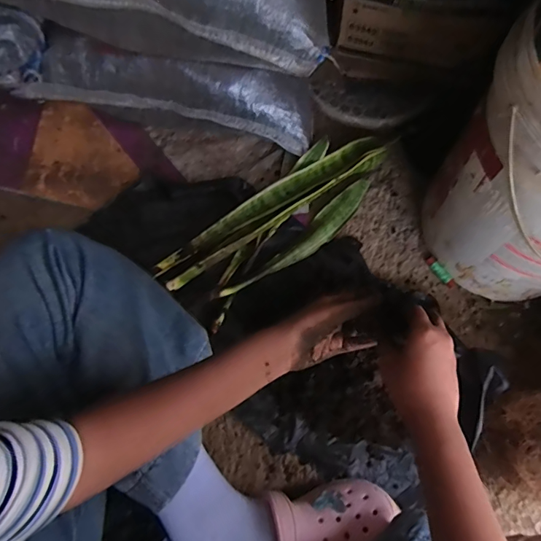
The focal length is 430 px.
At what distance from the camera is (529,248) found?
1.612 ft

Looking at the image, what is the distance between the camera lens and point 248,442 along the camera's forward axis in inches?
23.89

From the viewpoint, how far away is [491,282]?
0.61 meters

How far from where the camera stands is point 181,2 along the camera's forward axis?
50.8 centimetres

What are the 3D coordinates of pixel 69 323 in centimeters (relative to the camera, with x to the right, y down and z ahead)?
(-22.3, 5.7, 50.0)

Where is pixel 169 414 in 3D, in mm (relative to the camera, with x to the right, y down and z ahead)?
(-95, 137, 427)

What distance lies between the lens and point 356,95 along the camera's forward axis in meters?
0.75

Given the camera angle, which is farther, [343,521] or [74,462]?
[343,521]

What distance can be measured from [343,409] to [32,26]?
72.6 centimetres

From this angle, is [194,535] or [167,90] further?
[167,90]

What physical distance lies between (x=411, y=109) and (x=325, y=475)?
0.62 m

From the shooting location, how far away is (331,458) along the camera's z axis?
59.8 cm

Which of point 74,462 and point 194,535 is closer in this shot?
point 74,462

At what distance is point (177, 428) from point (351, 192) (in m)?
0.46

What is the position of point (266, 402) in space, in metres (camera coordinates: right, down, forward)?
(-0.004, 0.184, 0.614)

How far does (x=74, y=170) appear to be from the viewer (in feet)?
2.34

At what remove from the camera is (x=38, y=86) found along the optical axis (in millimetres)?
691

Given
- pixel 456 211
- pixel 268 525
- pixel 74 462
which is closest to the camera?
pixel 74 462

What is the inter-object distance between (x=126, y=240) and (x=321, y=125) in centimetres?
39.7

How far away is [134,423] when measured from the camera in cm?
41.8

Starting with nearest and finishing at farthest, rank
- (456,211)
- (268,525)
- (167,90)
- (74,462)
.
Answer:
(74,462)
(268,525)
(456,211)
(167,90)

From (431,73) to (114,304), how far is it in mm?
626

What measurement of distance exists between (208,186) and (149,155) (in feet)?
0.41
